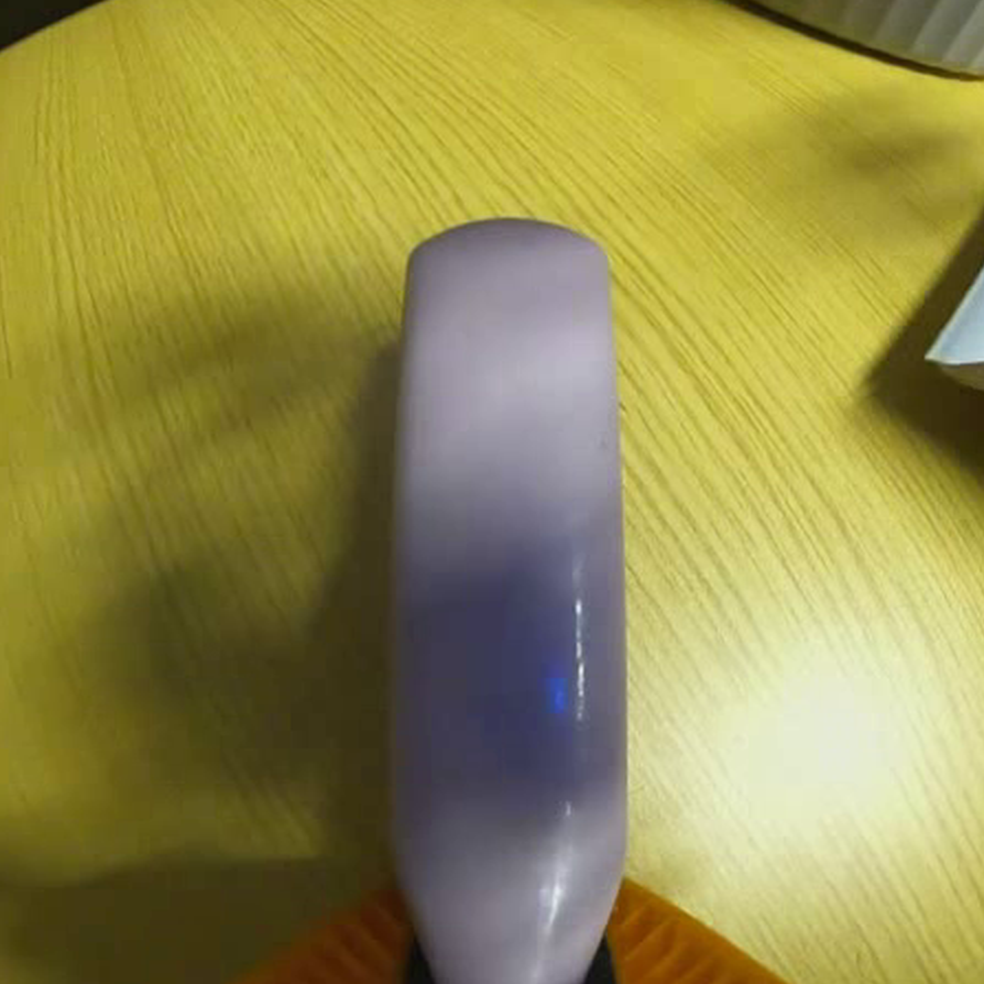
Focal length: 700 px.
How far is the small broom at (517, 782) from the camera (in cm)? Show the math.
Physical span ≈ 3.7 cm
Edge pixels: (392, 782), (626, 782)
Span in the image = 626 − 392 = 234 px
Distance = focal length × physical span / span in the image = 700 × 3.7 / 234 = 11.1 cm
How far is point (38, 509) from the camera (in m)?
0.15
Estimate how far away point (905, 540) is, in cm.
15.1
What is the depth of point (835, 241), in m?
0.17
